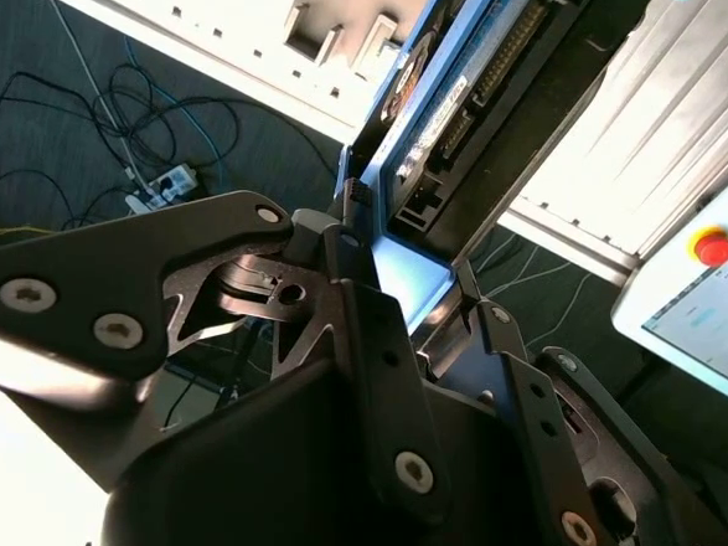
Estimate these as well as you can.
how much farther is the surface at x=724, y=340 compared to the surface at x=380, y=187
In cm, please. Roughly is fine. Return JSON.
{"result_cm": 38}
what's the gap in depth from the surface at x=520, y=379 to the surface at x=593, y=122
In cm, please. Roughly is fine. Return JSON.
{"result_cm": 36}
Okay, the surface at x=140, y=89 versus the surface at x=413, y=498: which one's closer to the camera? Return JSON.
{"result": "surface at x=413, y=498"}
Say how far the surface at x=413, y=498 is from the surface at x=316, y=47. In cm, please. Roughly is fine. Return JSON.
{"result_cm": 43}
What's the camera depth reading for the surface at x=316, y=47? In cm, please. Roughly is fine. Return JSON.
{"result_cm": 43}
